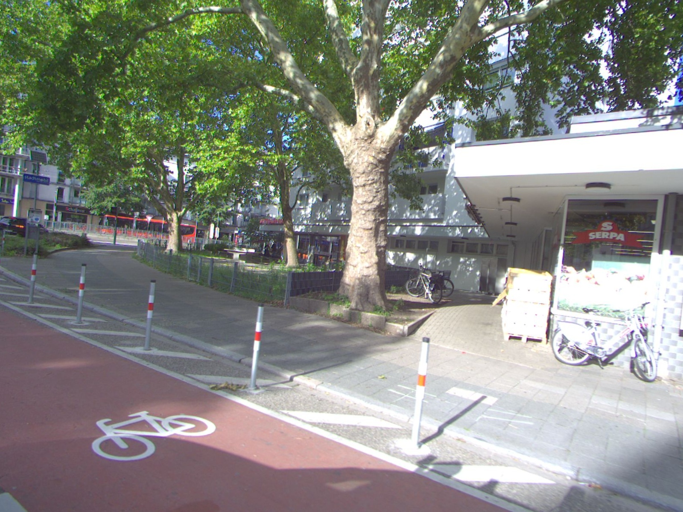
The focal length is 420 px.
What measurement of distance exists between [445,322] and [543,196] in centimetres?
344

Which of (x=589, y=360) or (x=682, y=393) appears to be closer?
(x=682, y=393)

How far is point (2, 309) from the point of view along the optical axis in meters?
7.58

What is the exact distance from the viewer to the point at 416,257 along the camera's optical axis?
85.0 ft

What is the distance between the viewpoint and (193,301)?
1012 centimetres

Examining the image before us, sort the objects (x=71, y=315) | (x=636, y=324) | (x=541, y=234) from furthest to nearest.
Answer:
(x=541, y=234) > (x=71, y=315) > (x=636, y=324)

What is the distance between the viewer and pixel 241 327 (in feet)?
25.7

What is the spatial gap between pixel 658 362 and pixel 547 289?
221 cm

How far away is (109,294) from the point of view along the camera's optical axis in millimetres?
10113

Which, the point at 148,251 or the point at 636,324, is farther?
the point at 148,251

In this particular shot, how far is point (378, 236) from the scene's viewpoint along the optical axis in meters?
9.19

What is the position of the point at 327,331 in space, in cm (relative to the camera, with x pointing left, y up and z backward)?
(25, -136, -787)

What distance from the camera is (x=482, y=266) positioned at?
20850 millimetres

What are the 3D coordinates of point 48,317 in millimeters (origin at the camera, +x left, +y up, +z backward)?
(4848, -988, -7301)

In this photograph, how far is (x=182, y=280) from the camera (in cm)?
1433

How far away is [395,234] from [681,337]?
1870 cm

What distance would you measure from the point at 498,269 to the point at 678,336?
13.8 m

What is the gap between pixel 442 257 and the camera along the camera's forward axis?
24097mm

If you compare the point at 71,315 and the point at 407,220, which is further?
the point at 407,220

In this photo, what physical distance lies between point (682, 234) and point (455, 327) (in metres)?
4.42

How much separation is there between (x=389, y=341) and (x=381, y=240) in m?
2.40

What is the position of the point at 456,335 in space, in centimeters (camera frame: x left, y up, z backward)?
(-238, -157, -849)

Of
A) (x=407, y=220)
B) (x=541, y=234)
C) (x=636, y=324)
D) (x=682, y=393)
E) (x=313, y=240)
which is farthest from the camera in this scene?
(x=313, y=240)
